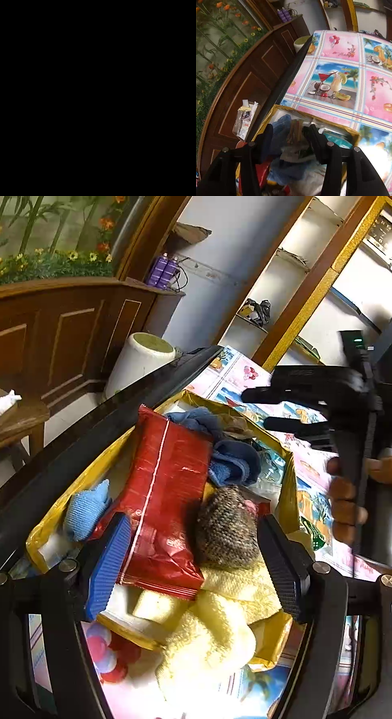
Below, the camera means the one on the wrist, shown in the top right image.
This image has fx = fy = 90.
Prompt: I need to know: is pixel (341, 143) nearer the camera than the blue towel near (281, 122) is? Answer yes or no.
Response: yes

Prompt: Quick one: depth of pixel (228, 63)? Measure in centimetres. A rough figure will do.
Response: about 64 cm

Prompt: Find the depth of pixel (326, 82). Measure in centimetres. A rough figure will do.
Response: about 22 cm

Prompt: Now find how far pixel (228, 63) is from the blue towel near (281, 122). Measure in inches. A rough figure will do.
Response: about 32 in

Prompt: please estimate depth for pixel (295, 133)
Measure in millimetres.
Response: about 139 mm

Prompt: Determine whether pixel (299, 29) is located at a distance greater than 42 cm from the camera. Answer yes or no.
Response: yes

